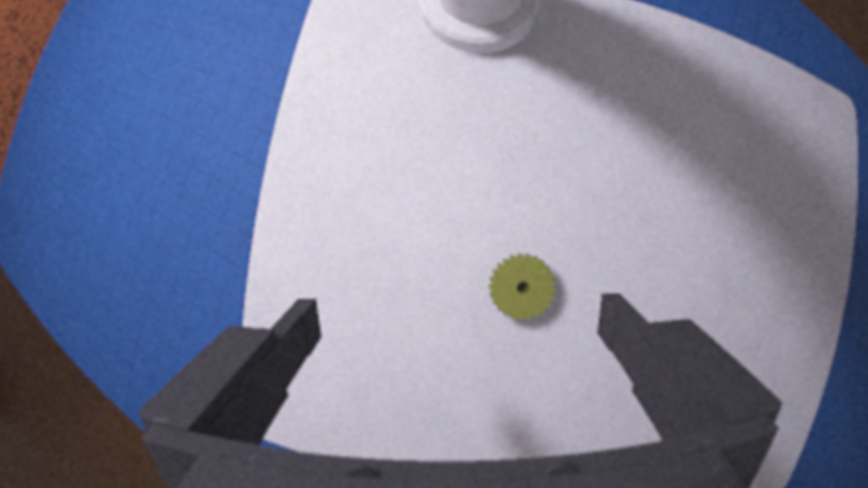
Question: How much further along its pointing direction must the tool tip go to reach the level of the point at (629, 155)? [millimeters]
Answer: Approximately 140 millimeters.

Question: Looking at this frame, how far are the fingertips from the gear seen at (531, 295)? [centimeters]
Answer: Approximately 12.1 centimeters.

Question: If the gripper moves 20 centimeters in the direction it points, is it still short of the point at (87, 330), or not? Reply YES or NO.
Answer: NO.

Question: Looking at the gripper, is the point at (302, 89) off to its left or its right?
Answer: Left.

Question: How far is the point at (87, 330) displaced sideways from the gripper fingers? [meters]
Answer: Left 0.392 meters.

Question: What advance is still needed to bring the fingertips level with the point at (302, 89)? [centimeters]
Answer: Approximately 16.4 centimeters.

